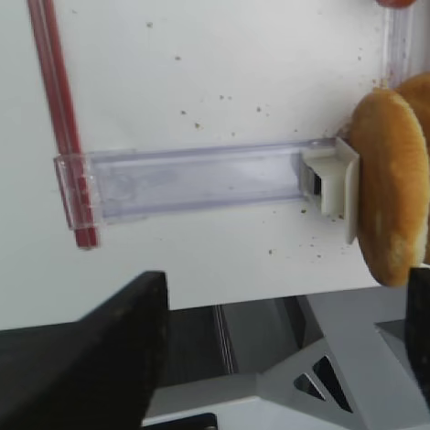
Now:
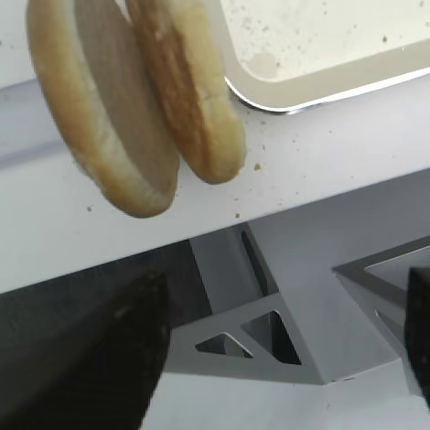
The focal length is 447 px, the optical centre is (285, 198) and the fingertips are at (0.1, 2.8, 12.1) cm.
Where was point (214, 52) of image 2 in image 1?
out of view
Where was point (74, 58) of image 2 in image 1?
[426, 174]
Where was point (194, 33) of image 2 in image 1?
out of view
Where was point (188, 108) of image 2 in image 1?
out of view
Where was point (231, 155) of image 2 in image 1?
out of view
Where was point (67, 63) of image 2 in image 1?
[423, 178]
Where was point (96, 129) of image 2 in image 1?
[421, 225]
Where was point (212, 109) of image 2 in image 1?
out of view
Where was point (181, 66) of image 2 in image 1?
out of view
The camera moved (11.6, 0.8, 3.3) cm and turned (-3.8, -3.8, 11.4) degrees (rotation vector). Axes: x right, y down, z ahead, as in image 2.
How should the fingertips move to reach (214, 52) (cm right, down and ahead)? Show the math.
Same point in image 1: out of view, so can't triangulate
Estimated depth: about 13.0 cm
Right of the camera = (x - centre x) * depth / focal length = (214 - 285) * 13.0 / 447 = -2.1 cm
Down from the camera = (y - centre y) * depth / focal length = (52 - 198) * 13.0 / 447 = -4.2 cm
Offset = (right, down, depth) - fingertips = (-2.1, -4.2, 13.0) - (0.1, 2.8, 12.1) = (-2.2, -7.0, 0.9) cm
If I closed now, would that point be between the fingertips? no
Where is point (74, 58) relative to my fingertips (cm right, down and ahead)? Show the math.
Same point in image 1: (426, 174)
Lens distortion: small
Without the rotation = (426, 174) rotated by (3.8, 3.8, -11.4) degrees = (450, 112)
Parallax in x = 450 - 74 = 376 px
Pixels from centre = 450 - 285 = 165 px
Depth = (focal length * move right - pixels from centre * move ahead) / parallax = (447 * 11.6 - 165 * 3.3) / 376 = (5185.2 - 544.5) / 376 = 4640.7 / 376 = 12.3 cm
Right of the camera = (x - centre x) * depth / focal length = (74 - 285) * 12.3 / 447 = -5.8 cm
Down from the camera = (y - centre y) * depth / focal length = (58 - 198) * 12.3 / 447 = -3.9 cm
Offset = (right, down, depth) - fingertips = (-5.8, -3.9, 12.3) - (0.1, 2.8, 12.1) = (-5.9, -6.7, 0.2) cm
If I closed now, would that point be between the fingertips? no
